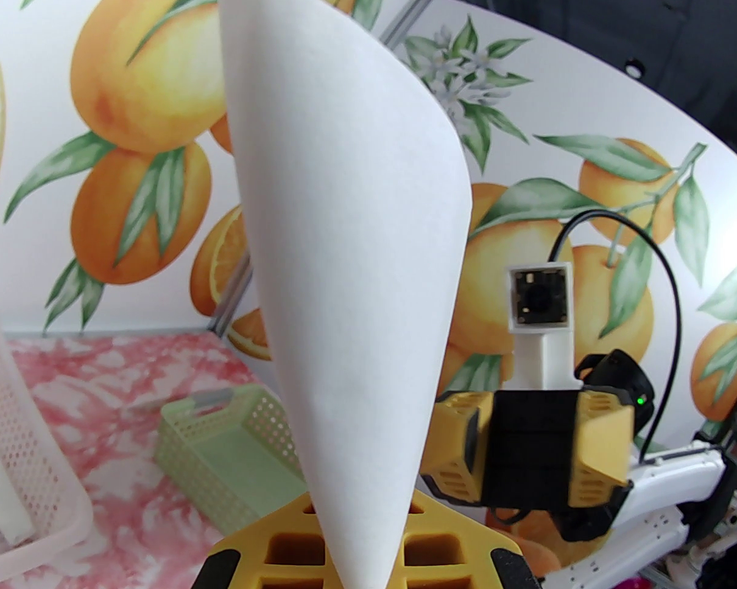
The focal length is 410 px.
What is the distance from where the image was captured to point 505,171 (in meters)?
0.69

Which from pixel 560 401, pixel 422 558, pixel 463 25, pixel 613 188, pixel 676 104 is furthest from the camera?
pixel 676 104

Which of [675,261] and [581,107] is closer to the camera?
[675,261]

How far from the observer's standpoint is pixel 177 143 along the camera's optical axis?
0.55m

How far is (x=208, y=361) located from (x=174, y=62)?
20.94 inches

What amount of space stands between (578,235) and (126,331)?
0.83 meters

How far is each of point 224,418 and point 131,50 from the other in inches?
21.07

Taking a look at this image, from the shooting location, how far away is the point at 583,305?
24.90 inches

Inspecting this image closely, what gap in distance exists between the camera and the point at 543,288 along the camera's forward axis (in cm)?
22.0

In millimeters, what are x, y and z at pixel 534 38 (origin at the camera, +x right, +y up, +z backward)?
(343, 528, -662)

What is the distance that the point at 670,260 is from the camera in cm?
57.0

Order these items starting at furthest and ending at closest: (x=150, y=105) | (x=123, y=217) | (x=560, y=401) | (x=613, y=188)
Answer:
(x=613, y=188), (x=123, y=217), (x=150, y=105), (x=560, y=401)

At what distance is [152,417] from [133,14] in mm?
549

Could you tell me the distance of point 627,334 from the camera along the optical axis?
0.60 meters

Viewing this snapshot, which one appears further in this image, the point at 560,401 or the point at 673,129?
the point at 673,129

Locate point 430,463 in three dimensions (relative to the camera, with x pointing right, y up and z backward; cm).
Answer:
(2.7, -7.2, -16.4)

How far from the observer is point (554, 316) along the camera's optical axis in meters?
0.22

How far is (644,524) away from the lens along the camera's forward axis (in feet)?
1.09

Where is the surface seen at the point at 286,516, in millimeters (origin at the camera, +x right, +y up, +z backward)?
(-16, -44, -72)

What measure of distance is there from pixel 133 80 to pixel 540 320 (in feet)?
1.79

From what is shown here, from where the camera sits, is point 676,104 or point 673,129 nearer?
point 673,129

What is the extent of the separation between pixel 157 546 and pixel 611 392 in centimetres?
43.1

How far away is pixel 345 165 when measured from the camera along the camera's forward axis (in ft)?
0.14
